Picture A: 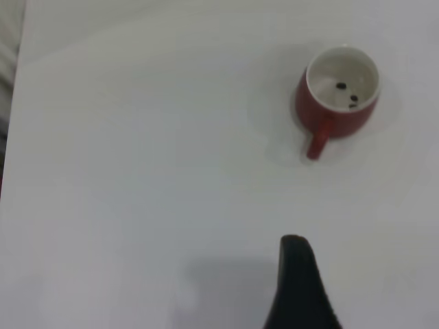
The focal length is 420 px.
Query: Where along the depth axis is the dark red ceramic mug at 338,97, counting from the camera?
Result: 52.9cm
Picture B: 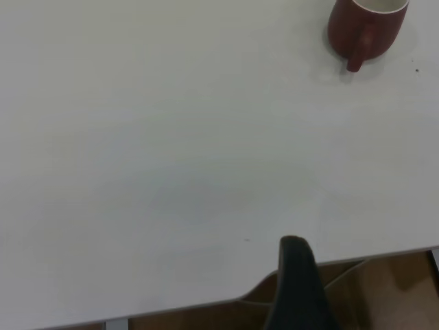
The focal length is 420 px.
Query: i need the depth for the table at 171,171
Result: 50.1cm
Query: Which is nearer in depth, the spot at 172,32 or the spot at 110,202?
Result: the spot at 110,202
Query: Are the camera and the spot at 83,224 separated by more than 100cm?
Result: no
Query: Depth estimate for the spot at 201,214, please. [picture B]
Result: 47.9cm
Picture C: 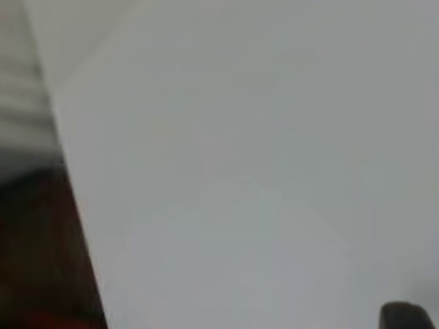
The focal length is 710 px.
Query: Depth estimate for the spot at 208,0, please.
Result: 61.5cm
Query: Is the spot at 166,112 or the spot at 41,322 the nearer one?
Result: the spot at 166,112
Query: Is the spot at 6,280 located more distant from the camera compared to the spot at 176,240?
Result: yes
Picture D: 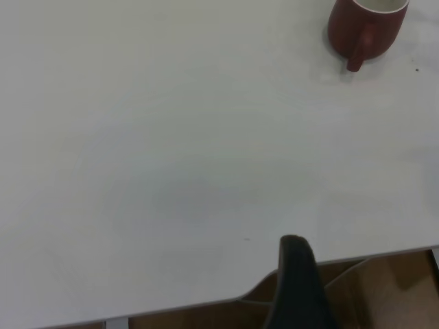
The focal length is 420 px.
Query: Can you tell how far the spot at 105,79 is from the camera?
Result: 55.6cm
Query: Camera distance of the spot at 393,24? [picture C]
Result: 53.8cm
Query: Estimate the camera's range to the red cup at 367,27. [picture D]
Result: 51.1cm
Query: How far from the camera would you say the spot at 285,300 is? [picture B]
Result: 9.1cm
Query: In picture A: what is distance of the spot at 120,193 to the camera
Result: 53.5cm
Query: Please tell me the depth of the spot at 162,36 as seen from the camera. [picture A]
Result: 58.8cm
